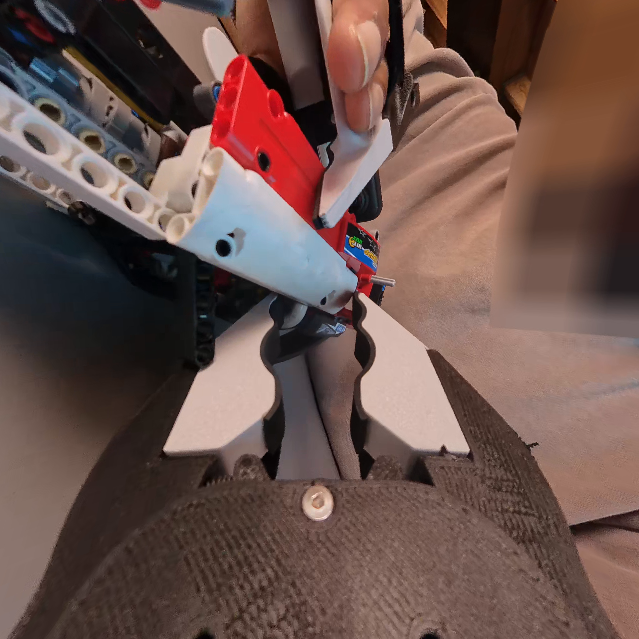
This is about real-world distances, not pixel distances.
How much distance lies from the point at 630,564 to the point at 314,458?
260mm

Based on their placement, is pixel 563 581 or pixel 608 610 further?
pixel 608 610

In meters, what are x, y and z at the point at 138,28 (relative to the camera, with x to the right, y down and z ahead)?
(-0.043, -0.069, 0.064)

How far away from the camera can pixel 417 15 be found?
0.30 meters

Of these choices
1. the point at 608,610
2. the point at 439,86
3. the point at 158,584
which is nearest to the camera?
the point at 158,584

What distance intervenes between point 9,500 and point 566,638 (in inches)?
5.04

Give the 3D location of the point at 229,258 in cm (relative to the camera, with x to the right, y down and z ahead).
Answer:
(-2.6, -1.7, 7.6)

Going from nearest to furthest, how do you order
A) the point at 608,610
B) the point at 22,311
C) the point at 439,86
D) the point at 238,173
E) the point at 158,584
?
1. the point at 158,584
2. the point at 238,173
3. the point at 22,311
4. the point at 608,610
5. the point at 439,86

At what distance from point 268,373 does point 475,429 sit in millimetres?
58

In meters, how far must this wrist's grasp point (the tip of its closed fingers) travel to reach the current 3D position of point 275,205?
0.08

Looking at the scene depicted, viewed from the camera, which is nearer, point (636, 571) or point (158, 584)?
point (158, 584)

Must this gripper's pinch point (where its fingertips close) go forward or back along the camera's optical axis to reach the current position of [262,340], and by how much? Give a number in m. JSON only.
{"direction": "back", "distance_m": 0.056}

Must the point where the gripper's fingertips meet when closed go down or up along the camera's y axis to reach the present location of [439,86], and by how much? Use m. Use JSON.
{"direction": "up", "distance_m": 0.252}

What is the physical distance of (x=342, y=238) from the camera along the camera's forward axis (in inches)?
4.81

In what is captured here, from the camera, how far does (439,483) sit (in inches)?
2.24

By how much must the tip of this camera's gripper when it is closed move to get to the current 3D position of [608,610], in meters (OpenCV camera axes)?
(0.217, 0.233, 0.049)

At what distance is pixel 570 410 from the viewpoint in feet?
0.78

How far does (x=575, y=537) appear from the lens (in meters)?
0.23

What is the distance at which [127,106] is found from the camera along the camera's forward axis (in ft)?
0.23

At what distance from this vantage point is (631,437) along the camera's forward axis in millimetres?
227

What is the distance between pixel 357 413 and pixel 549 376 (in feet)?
0.88

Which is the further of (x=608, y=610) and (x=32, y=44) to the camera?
(x=608, y=610)

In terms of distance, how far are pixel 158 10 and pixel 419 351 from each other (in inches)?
15.18

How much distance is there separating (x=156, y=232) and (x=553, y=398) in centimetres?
32.1

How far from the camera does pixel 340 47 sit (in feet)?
0.24

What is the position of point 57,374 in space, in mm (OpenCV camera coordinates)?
(-93, 20, 95)

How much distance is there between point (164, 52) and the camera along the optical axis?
7.0 centimetres
